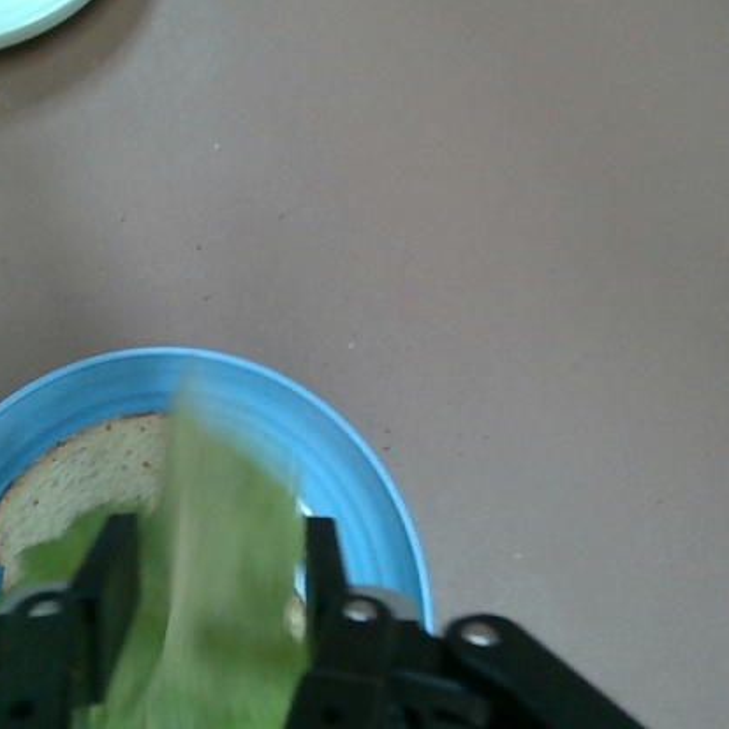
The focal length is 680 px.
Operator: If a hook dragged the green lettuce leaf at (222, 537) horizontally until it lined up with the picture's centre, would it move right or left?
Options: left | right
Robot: right
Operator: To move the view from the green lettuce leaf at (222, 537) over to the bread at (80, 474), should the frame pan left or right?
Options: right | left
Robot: left
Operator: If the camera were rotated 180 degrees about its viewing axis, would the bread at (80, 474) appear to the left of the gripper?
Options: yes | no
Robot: no
